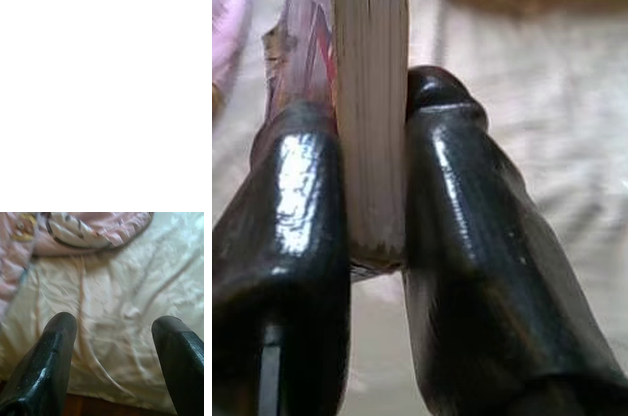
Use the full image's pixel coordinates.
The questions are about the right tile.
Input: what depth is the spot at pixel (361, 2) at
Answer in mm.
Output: Around 71 millimeters
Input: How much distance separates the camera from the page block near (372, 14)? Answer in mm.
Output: Around 72 millimeters
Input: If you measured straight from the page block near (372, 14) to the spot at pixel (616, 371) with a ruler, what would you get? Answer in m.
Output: Around 0.058 meters
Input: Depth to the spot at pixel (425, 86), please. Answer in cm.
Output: Around 8.0 centimeters
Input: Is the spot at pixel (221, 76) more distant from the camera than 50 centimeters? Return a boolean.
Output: True
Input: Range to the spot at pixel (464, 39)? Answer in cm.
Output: Around 68.1 centimeters
